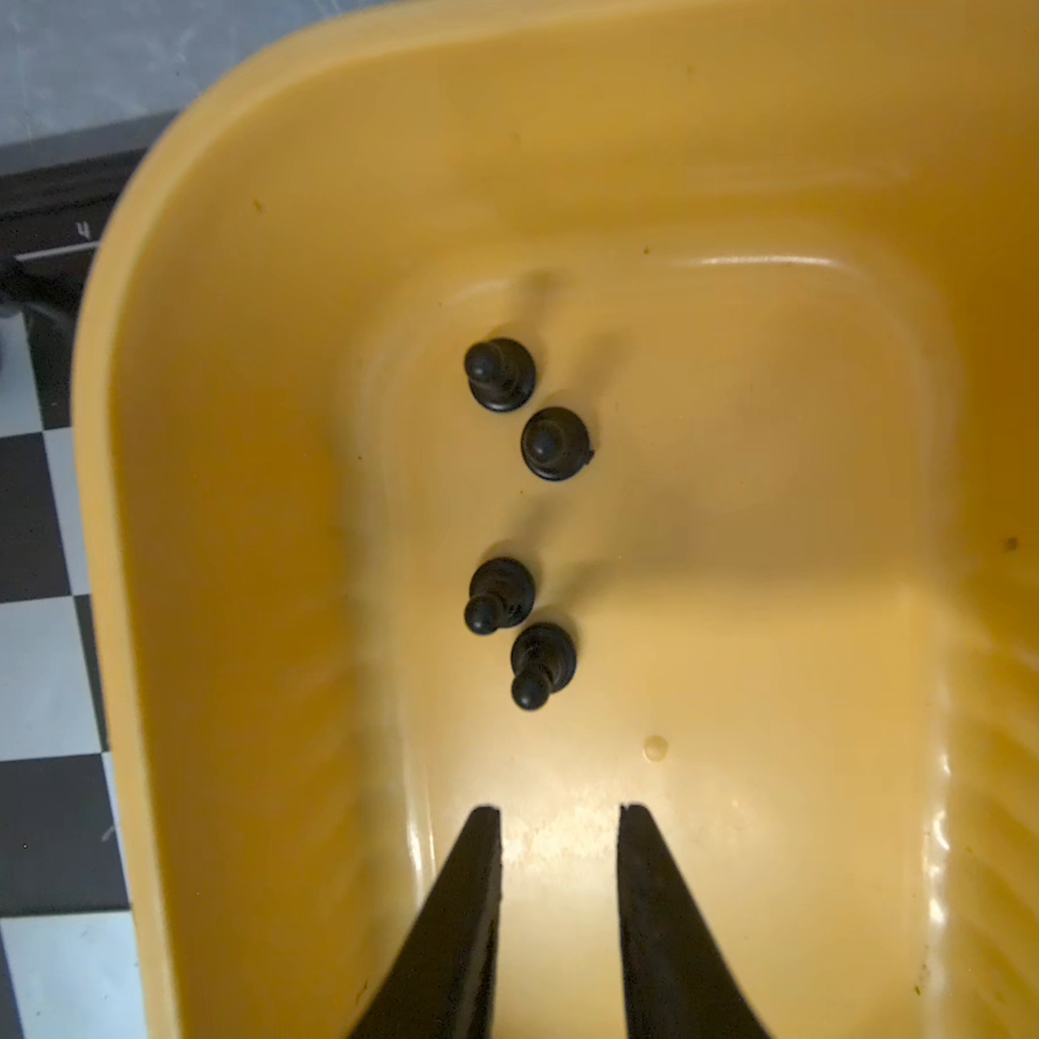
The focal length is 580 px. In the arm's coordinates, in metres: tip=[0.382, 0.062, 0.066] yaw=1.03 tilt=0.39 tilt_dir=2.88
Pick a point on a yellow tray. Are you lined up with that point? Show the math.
Yellow tray: at (123, 539)
Where the gripper would land: (573, 706)
Error right in the picture ≈ -0.059 m
Error up in the picture ≈ 0.047 m
Picture right, in the arm's axes = (cos(yaw), sin(yaw)) = (cos(1.03), sin(1.03)) = (0.515, 0.857)
Picture up, in the arm's axes = (-sin(yaw), cos(yaw)) = (-0.857, 0.515)
Move = error right × picture right + error up × picture up = -0.059 × (0.515, 0.857) + 0.047 × (-0.857, 0.515) = (-0.071, -0.026) m
New position = tip + move = (0.382, 0.062) + (-0.071, -0.026) = (0.311, 0.036) m
Distance to move = √((-0.071)² + (-0.026)²) = 0.076 m
Lined up (within 0.02 m)? 0.076 ≥ 0.02, so no
